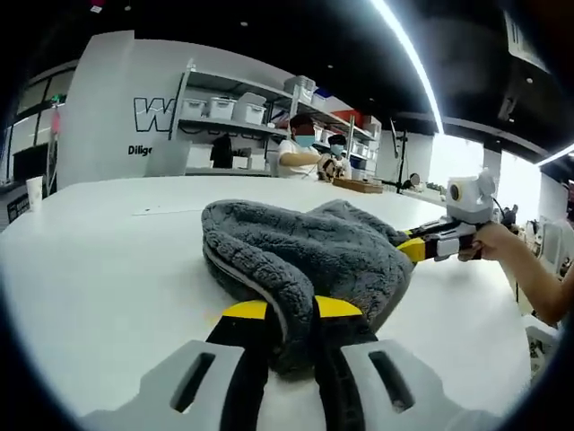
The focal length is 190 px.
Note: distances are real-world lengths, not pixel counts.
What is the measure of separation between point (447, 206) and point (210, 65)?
3.029 metres

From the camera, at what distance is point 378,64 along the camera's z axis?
7.216 ft

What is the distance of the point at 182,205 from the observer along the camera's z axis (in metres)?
0.370

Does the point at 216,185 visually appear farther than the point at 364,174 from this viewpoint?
No

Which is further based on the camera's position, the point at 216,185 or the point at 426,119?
the point at 426,119

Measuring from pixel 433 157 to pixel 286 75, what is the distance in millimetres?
4666

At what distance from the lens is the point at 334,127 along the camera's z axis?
372.5 centimetres

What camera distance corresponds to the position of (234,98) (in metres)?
2.245

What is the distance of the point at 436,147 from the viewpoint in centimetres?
421.5

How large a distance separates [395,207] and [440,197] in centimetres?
273.9

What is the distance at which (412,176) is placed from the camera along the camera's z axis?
14.454 feet

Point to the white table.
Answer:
[99,260]

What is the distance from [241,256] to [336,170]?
1350 mm

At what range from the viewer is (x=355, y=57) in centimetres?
215.5

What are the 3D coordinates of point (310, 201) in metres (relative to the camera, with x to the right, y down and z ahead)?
(0.061, -0.042, 0.584)

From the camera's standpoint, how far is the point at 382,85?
2.921 m

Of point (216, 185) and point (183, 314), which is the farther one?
point (216, 185)

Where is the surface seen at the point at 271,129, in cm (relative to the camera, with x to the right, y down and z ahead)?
(-24.0, -105.4, 217.6)

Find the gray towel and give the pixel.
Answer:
(305, 251)
